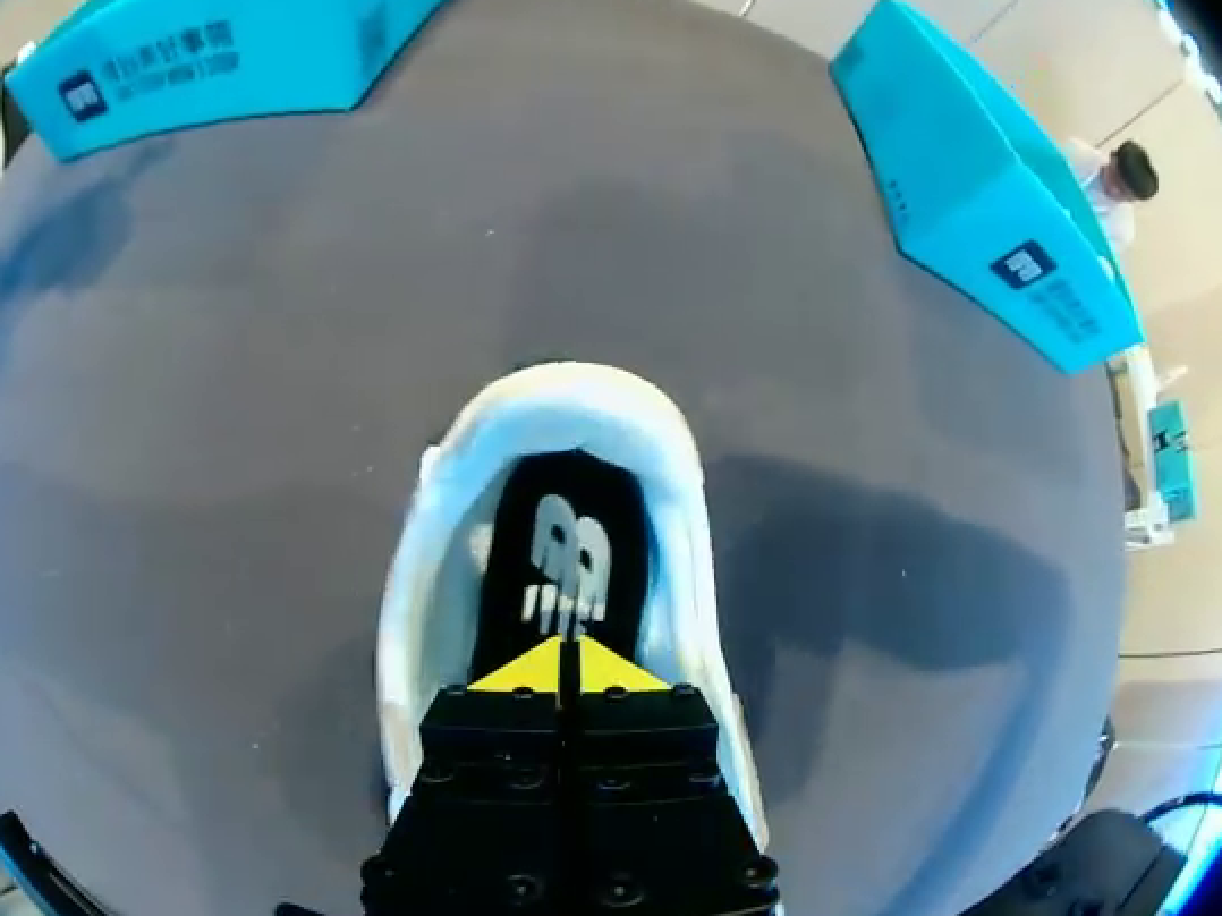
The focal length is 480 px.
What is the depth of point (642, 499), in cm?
10.3
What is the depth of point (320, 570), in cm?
17.9
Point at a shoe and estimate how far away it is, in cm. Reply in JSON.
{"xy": [556, 520], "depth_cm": 11.3}
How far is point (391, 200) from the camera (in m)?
0.215
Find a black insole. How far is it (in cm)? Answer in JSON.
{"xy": [567, 574], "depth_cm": 11.5}
